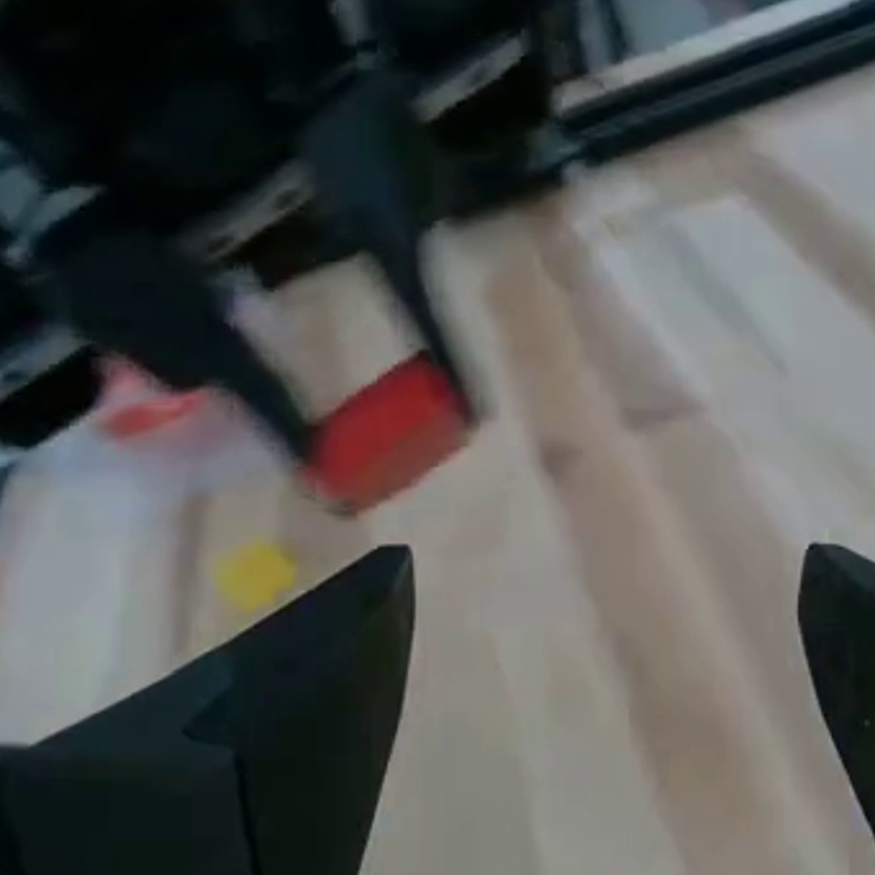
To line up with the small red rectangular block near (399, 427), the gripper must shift left.
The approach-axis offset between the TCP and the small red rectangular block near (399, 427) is 0.064 m.
